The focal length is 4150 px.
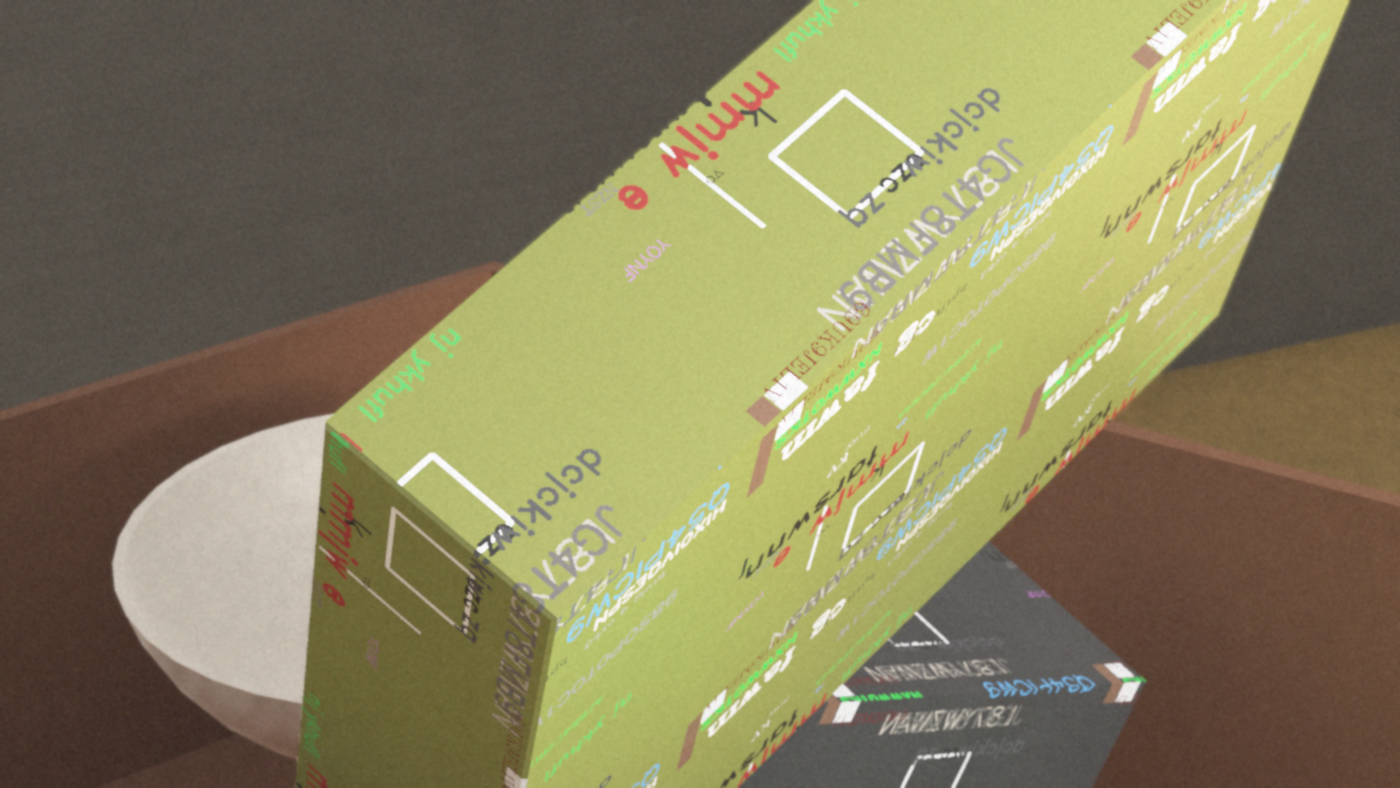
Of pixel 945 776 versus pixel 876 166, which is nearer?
pixel 876 166

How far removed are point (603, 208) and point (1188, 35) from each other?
0.399 ft

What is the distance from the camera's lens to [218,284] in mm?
3426

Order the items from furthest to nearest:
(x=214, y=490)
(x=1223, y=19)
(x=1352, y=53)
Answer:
(x=1352, y=53) → (x=214, y=490) → (x=1223, y=19)

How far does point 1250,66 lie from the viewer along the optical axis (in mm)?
845

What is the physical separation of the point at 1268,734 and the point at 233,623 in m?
0.283

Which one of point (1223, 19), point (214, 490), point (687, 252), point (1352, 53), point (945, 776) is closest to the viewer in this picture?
point (687, 252)

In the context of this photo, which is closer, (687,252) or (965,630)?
(687,252)

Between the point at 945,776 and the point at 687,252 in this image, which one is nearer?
the point at 687,252

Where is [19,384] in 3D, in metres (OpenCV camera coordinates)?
(-0.553, -0.008, 3.369)

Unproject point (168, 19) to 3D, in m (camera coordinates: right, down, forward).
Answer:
(-0.429, -0.302, 3.346)

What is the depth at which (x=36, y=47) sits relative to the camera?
330.1 cm

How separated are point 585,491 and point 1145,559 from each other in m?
0.403

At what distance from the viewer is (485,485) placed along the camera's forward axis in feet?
2.354

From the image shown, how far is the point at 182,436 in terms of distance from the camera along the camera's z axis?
3.912 ft

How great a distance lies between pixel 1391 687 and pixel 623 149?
2547mm

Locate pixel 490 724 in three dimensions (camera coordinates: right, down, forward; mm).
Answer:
(-38, 60, 752)

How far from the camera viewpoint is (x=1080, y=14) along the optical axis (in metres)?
0.787

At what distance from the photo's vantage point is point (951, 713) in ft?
3.257

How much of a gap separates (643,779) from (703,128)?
142 mm

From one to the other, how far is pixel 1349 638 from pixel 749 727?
0.237 metres

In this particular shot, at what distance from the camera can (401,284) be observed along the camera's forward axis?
350.3cm

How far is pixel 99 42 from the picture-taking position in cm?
332.4
